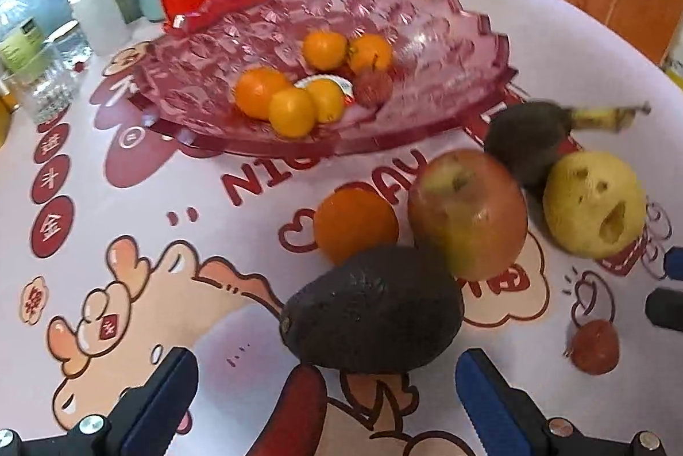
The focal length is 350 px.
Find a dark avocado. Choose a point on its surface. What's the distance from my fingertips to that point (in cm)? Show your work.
Where the fingertips would meet: at (321, 349), depth ≈ 13.1 cm
Dark avocado: at (389, 309), depth ≈ 13.6 cm
Ahead = object depth - fingertip depth = 13.6 - 13.1 = 0.5 cm
Right of the fingertips ≈ 2.7 cm
Down from the fingertips ≈ -1.4 cm
Distance = √(ahead² + right² + down²) = √(0.5² + 2.7² + (-1.4)²) = 3.1 cm
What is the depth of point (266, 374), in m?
0.175
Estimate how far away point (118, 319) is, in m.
0.193
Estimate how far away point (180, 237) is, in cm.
21.8
